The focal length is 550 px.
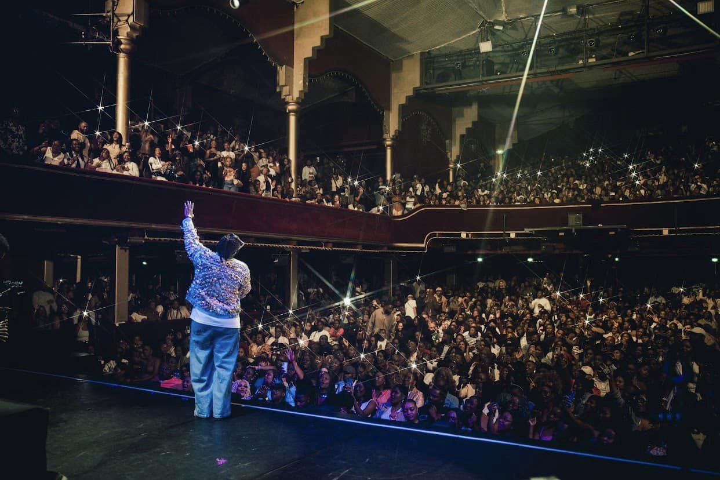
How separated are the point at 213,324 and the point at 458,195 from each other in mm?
13278

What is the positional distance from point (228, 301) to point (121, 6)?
305 inches

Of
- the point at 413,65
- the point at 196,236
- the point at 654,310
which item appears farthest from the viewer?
the point at 413,65

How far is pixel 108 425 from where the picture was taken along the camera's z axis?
3.26m

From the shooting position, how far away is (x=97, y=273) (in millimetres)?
12859

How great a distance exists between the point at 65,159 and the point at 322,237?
5547 millimetres

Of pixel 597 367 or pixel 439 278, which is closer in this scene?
pixel 597 367

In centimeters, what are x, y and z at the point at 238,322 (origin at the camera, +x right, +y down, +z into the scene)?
(-80, 54, 364)

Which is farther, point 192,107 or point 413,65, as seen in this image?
point 413,65

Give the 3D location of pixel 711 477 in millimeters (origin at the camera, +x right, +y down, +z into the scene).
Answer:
(1567, 1060, 2471)

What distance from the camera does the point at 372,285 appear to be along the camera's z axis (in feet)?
55.8

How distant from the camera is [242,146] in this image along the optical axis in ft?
41.4

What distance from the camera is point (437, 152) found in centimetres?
2103

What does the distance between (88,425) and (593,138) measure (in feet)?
71.7

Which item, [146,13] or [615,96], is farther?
[615,96]

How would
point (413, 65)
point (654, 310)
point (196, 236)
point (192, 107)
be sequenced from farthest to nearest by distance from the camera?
point (413, 65) → point (192, 107) → point (654, 310) → point (196, 236)

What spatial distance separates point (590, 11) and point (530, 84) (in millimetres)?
3653

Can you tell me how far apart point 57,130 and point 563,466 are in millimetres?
12074

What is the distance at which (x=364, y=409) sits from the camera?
606cm

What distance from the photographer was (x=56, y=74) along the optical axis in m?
12.2

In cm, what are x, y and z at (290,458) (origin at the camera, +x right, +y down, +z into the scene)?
(-35, 110, 279)

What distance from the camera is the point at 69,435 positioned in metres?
3.06

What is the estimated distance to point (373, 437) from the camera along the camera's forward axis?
310cm
